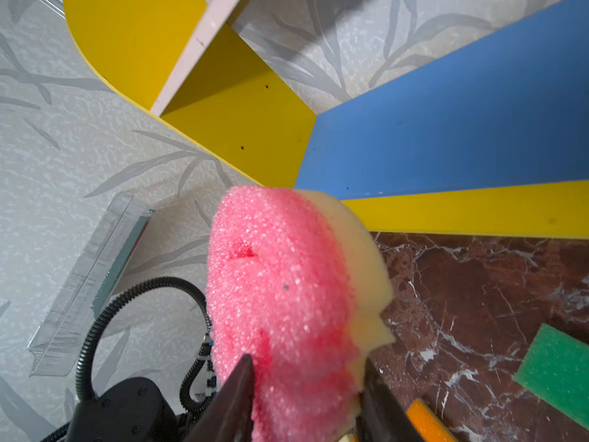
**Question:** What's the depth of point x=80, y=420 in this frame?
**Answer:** About 20 cm

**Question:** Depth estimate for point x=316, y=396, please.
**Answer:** About 7 cm

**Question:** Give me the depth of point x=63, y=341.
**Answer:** About 57 cm

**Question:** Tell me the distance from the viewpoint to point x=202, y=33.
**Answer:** About 20 cm

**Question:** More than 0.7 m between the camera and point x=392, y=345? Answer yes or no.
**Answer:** No

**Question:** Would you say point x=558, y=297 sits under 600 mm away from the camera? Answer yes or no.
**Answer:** Yes

